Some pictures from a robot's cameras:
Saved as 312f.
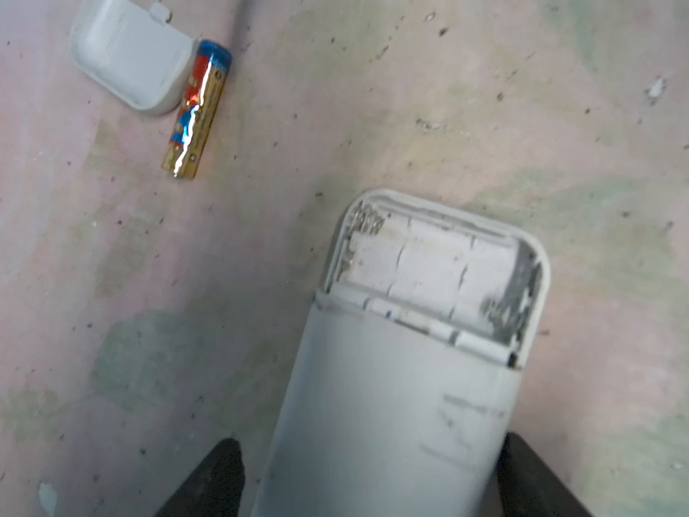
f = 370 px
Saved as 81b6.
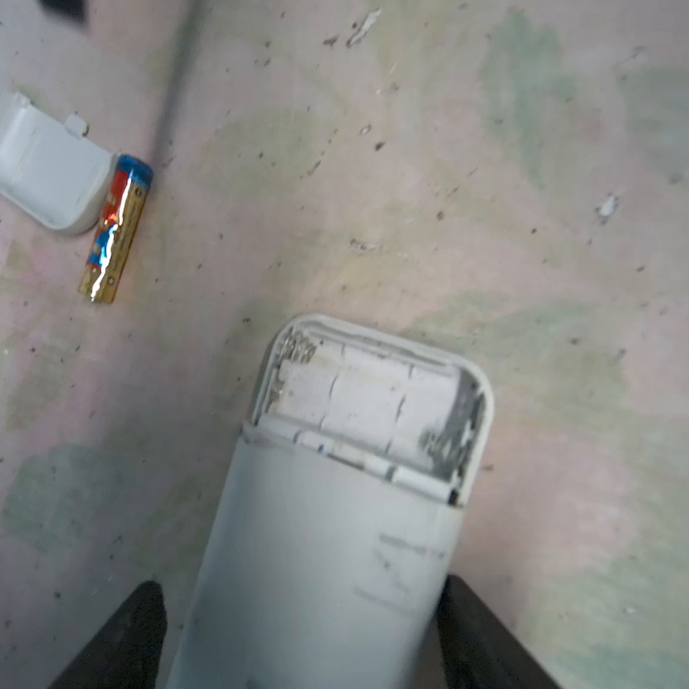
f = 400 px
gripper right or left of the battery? Right.
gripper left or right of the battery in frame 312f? Right.
